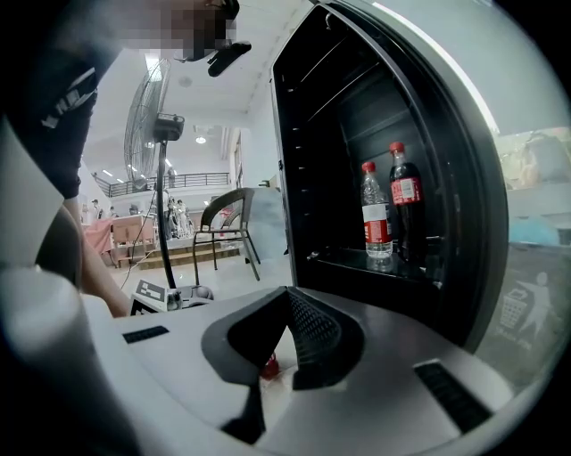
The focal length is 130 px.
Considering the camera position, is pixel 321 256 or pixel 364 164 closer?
pixel 364 164

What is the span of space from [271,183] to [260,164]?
2.378 feet

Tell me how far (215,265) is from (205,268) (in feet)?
0.44

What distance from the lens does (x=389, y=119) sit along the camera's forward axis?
0.33 m

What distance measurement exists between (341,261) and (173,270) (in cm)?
182.3

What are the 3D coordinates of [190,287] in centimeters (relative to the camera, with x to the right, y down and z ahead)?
(-61.7, 40.8, 68.8)

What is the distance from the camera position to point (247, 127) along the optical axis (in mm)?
2851

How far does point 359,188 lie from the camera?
495 millimetres

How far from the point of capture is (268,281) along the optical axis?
0.88 meters

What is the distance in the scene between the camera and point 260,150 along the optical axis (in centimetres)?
224.5

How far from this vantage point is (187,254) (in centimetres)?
172.0

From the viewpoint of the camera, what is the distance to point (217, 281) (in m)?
0.91

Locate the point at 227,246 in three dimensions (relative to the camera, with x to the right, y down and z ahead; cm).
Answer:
(-91.9, 35.8, 192.6)

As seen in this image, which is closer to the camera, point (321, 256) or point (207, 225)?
point (321, 256)

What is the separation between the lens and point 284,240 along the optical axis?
1.66 m

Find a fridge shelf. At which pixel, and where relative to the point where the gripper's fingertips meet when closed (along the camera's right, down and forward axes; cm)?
[376,266], offset (18.7, 3.7, 13.1)

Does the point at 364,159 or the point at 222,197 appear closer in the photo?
the point at 364,159

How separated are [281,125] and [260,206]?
1204mm
